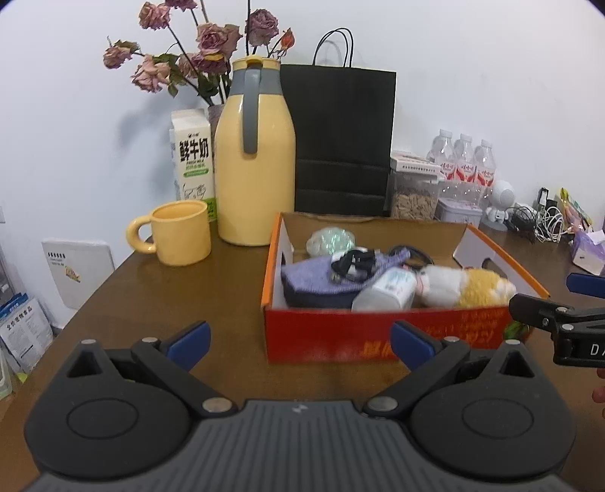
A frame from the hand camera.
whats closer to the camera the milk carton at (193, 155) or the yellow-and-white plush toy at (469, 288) The yellow-and-white plush toy
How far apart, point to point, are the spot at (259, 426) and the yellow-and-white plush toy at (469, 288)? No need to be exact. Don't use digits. Eleven inches
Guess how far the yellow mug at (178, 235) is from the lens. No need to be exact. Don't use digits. Fifteen inches
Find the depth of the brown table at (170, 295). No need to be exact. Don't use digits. Thirteen inches
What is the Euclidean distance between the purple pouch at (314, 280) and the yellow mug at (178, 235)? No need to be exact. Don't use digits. Nine inches
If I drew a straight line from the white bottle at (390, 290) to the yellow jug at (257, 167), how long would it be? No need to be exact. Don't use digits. Eleven inches
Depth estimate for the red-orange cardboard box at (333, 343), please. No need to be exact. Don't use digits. Nine inches
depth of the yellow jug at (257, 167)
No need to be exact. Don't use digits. Sixteen inches
